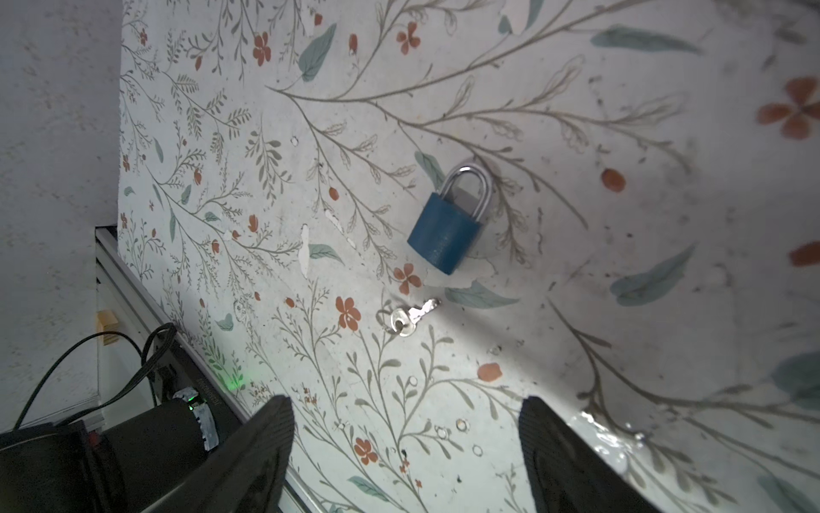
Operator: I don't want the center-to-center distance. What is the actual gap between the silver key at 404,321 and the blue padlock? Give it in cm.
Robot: approximately 2 cm
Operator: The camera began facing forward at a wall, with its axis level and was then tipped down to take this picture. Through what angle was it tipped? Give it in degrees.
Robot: approximately 59 deg
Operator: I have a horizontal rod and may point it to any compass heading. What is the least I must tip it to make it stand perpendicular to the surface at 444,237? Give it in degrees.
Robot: approximately 85 deg
